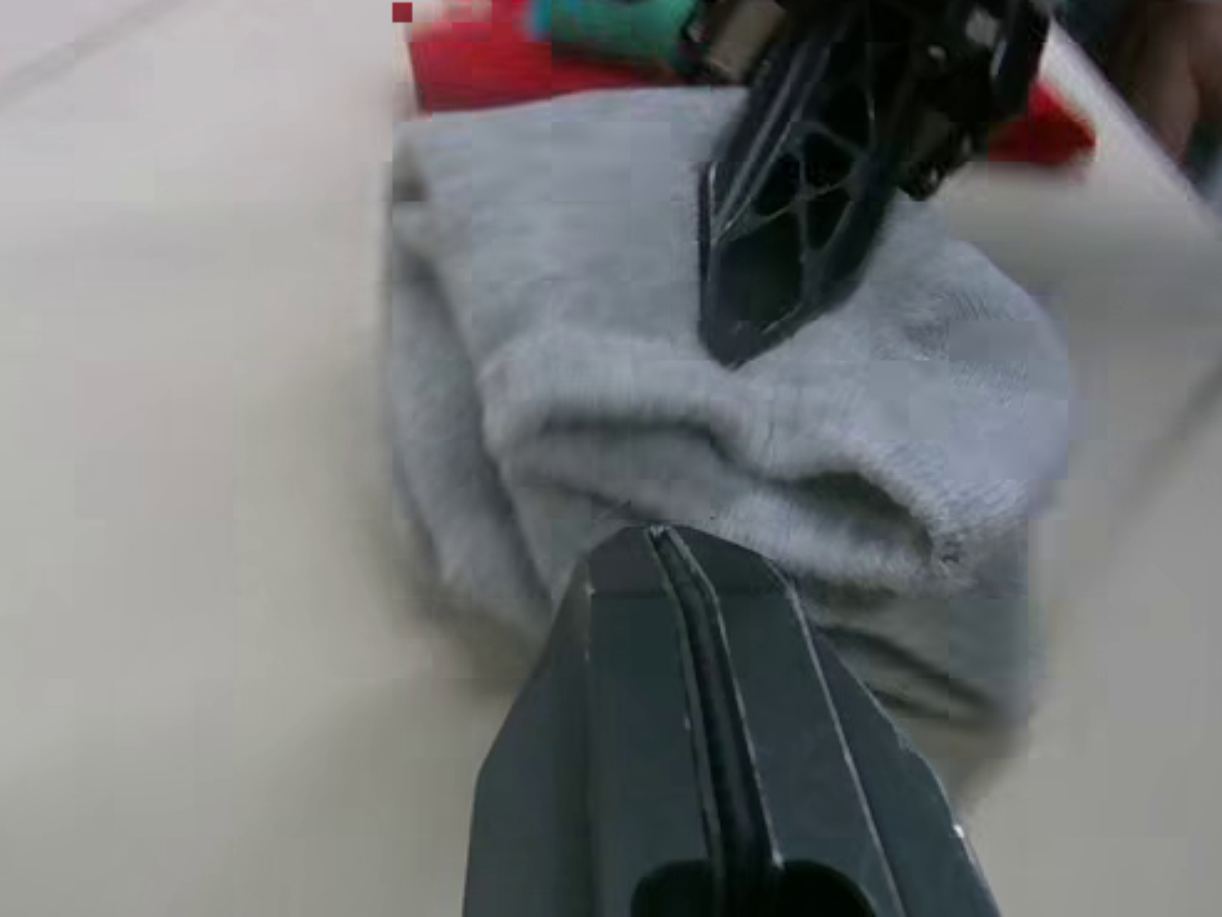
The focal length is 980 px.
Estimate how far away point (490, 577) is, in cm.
13.2
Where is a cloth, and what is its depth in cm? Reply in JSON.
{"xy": [885, 453], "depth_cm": 11.2}
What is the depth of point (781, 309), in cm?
14.3
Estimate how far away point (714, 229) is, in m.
0.151
